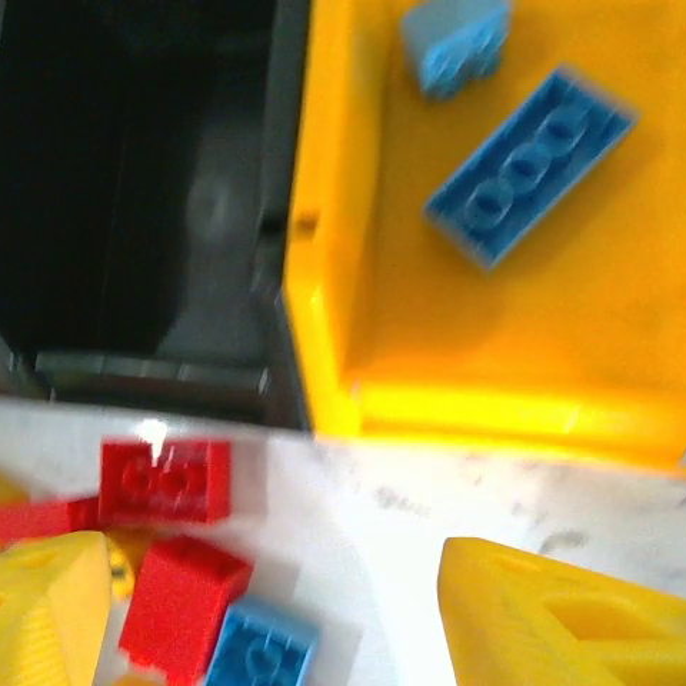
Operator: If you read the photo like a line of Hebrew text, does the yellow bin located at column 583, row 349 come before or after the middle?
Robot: Before.
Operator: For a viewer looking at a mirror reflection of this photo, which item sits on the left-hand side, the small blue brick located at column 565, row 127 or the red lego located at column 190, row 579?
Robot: The small blue brick.
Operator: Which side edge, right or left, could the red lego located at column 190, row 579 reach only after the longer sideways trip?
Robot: Right.
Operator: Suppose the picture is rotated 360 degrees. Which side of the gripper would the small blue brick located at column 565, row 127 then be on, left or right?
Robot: Right.
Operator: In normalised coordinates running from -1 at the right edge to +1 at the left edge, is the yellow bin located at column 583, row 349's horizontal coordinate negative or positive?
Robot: Negative.
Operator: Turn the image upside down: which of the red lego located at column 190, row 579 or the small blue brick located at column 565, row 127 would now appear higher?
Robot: The red lego.
